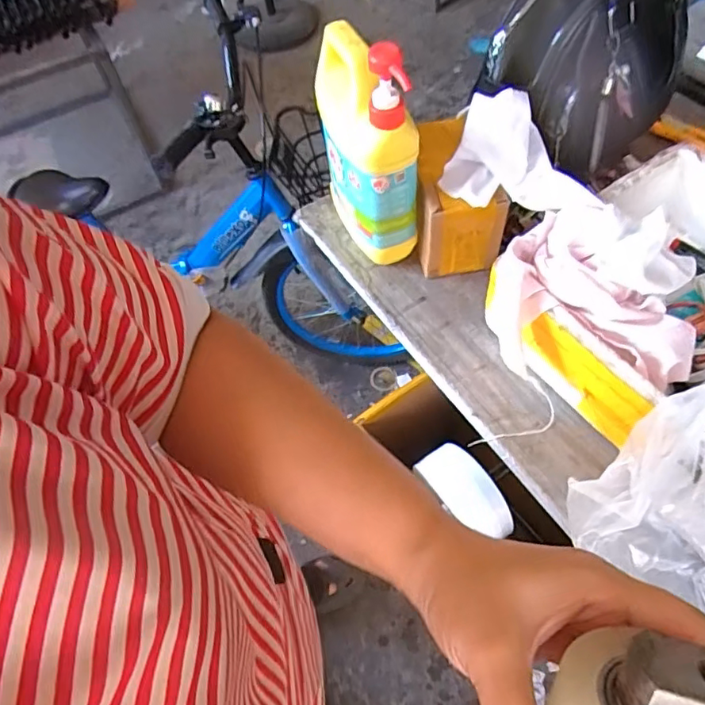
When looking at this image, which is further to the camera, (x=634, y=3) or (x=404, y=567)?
(x=634, y=3)

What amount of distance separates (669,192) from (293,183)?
2.081 feet

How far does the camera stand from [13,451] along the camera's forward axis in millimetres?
186

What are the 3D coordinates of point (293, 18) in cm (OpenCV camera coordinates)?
(-21.1, -121.9, 214.7)

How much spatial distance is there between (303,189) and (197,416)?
81.2 centimetres

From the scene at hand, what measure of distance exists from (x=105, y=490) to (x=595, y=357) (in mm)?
416

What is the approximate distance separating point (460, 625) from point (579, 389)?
37.1 centimetres

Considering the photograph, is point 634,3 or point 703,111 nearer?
point 634,3

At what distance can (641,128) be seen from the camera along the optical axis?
0.654 meters

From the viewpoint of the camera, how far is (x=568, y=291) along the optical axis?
0.517 metres

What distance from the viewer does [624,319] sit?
50.0cm

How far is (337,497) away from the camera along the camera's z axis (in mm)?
269

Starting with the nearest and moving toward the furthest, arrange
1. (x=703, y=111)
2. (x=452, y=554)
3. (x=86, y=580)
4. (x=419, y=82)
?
(x=86, y=580), (x=452, y=554), (x=703, y=111), (x=419, y=82)

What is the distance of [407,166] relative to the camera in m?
0.555

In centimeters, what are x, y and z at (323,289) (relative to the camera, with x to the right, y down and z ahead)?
(-5.9, -13.2, 124.9)

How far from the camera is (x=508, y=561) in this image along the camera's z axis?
0.749 ft

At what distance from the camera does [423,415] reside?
101.0 centimetres

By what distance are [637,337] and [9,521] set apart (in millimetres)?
489

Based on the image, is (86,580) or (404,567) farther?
(404,567)

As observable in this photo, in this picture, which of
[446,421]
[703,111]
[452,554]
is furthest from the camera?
[446,421]

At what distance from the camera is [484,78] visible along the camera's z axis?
625 mm

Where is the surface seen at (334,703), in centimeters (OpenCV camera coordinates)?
(-3.5, 73.4, 110.6)

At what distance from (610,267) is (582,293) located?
0.032 m
